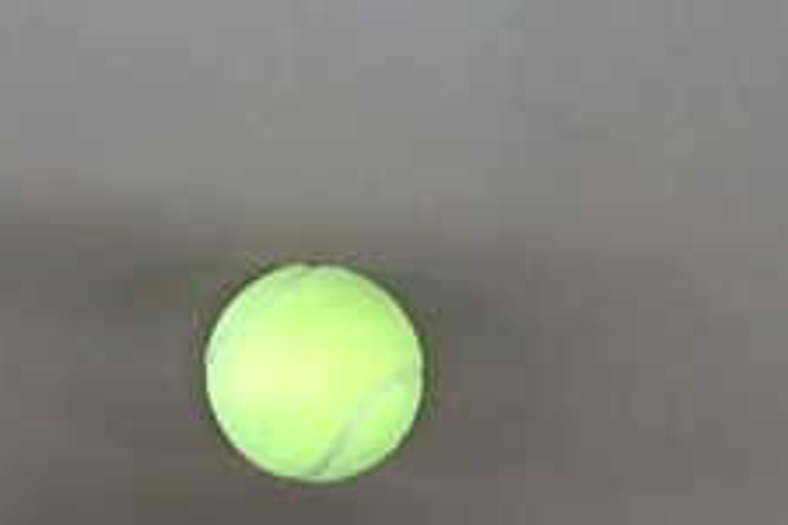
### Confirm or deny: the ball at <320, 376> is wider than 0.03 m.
Yes.

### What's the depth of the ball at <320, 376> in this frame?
0.396 m from the camera.

